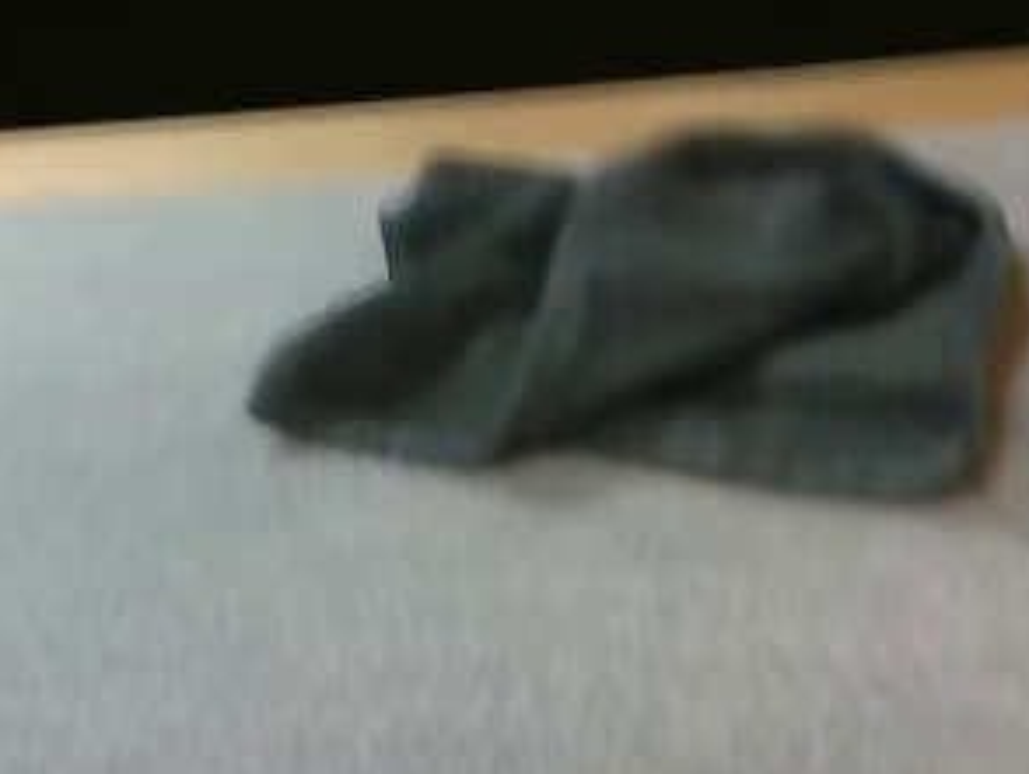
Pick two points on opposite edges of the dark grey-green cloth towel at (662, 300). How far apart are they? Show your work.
Physical size ≈ 19.6 cm
Edges: (385, 279), (1000, 326)
Apparent size = sqrt((1000 - 385)^2 + (326 - 279)^2) = 617 px
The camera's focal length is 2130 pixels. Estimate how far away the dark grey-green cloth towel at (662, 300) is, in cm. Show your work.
Distance from the camera = focal length * physical size / apparent size = 2130 * 19.6 / 617 = 67.7 cm
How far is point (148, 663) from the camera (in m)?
0.634
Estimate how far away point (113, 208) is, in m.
0.854
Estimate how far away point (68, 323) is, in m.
0.792
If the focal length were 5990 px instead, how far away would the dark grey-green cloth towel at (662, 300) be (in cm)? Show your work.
Distance from the camera = focal length * physical size / apparent size = 5990 * 19.6 / 617 = 190.3 cm
